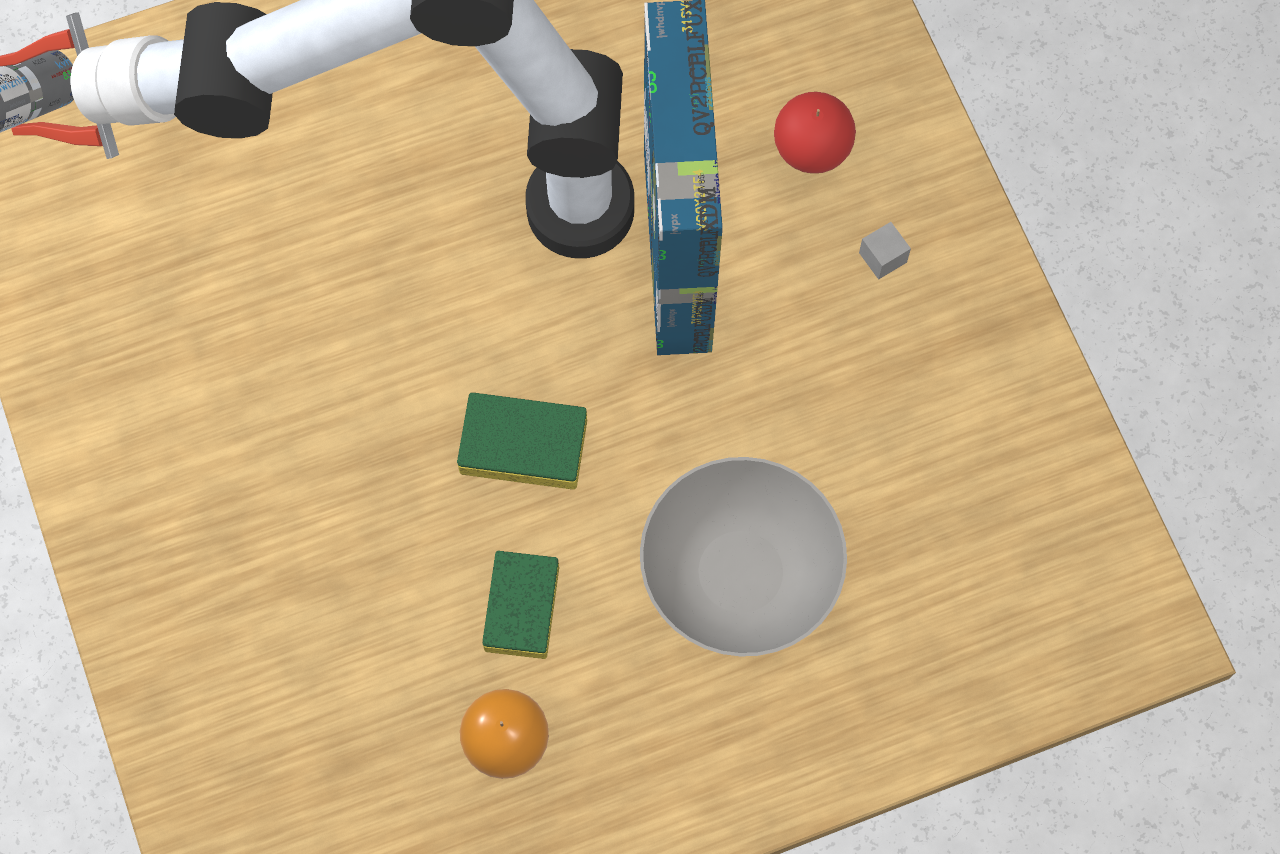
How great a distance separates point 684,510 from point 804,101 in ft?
1.310

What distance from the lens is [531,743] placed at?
1894 millimetres

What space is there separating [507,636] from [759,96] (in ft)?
1.910

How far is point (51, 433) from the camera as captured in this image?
2.047 metres

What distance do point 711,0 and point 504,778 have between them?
785mm

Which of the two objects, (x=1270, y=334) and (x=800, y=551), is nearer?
(x=800, y=551)

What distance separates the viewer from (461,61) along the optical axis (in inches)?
85.51

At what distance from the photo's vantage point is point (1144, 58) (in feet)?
9.795

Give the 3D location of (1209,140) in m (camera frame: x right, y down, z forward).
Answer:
(0.740, -0.372, 2.946)

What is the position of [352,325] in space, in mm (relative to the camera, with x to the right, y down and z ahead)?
(-264, -93, 2082)

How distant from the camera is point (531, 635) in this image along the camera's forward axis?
1.957 metres

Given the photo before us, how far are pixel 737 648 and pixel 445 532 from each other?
0.283 metres

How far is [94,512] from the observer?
6.636 feet

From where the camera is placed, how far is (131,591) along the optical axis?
1.999 meters

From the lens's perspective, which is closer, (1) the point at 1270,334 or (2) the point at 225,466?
(2) the point at 225,466

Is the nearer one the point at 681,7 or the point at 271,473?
the point at 681,7

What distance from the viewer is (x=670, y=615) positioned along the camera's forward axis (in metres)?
1.949
